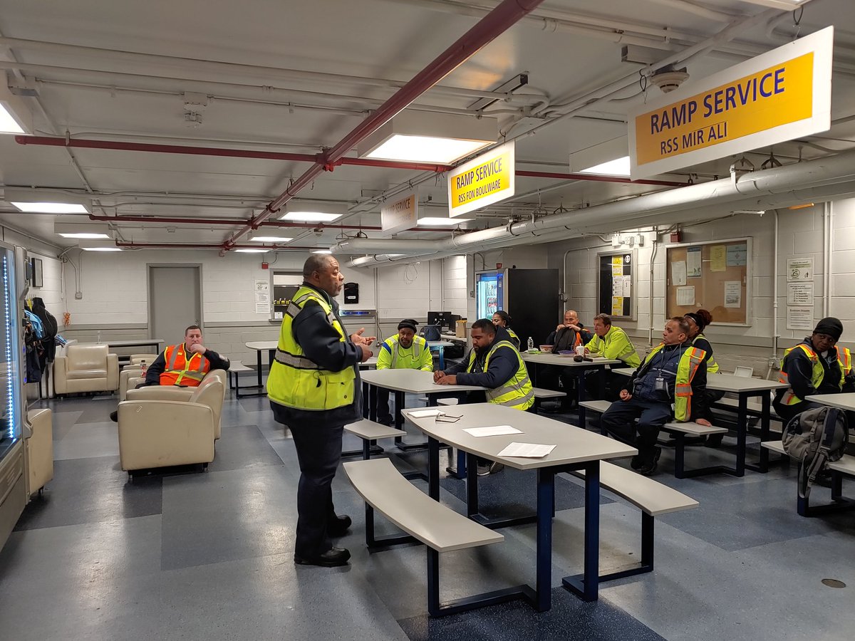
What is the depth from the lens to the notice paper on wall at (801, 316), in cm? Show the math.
Opposite edges: (786, 318), (813, 318)
Real size across the line of sight ≈ 28.0 cm
Size in the image = 813 − 786 = 27 px
Focal length ≈ 590 px
Distance from the camera = focal length × real size / size in the image = 590 × 28.0 / 27 = 611.9 cm
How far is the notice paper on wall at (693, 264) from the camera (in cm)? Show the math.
Opposite edges: (693, 248), (694, 277)
Real size across the line of sight ≈ 36.7 cm
Size in the image = √((694 − 693)² + (277 − 248)²) = 29 px
Distance from the camera = focal length × real size / size in the image = 590 × 36.7 / 29 = 746.7 cm
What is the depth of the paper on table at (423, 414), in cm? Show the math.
Opposite edges: (407, 415), (444, 411)
Real size across the line of sight ≈ 23.7 cm
Size in the image = √((444 − 407)² + (415 − 411)²) = 37 px
Distance from the camera = focal length × real size / size in the image = 590 × 23.7 / 37 = 377.9 cm
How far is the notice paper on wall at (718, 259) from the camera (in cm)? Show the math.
Opposite edges: (717, 244), (717, 271)
Real size across the line of sight ≈ 32.3 cm
Size in the image = 271 − 244 = 27 px
Distance from the camera = focal length × real size / size in the image = 590 × 32.3 / 27 = 705.8 cm
